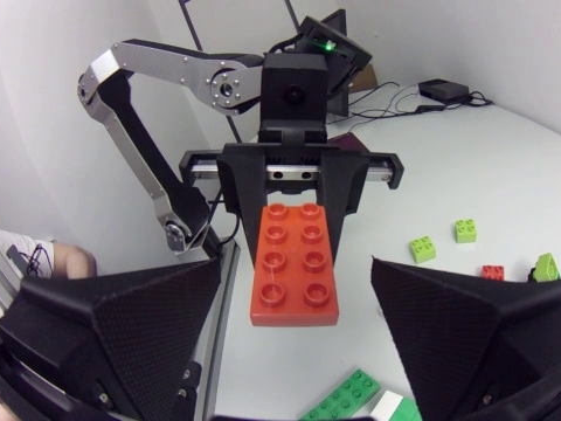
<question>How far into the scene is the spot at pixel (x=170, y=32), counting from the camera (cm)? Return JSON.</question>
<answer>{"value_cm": 211.4}</answer>
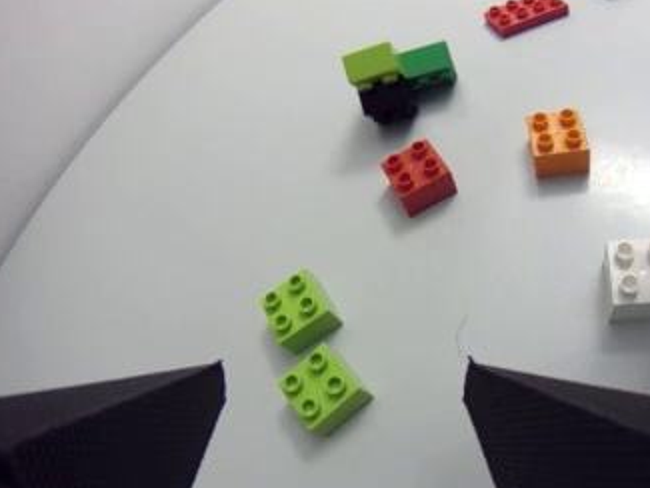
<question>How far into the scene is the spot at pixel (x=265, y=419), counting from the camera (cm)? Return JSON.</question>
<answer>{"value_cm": 22.8}</answer>
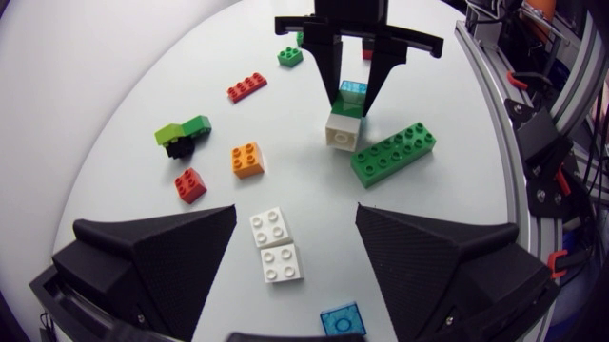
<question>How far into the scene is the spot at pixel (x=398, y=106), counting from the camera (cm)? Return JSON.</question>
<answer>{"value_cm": 25.4}</answer>
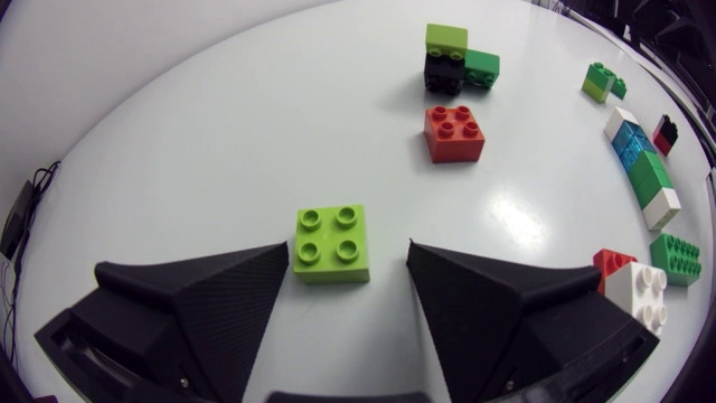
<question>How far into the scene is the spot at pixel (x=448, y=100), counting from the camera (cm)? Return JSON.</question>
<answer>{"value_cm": 18.9}</answer>
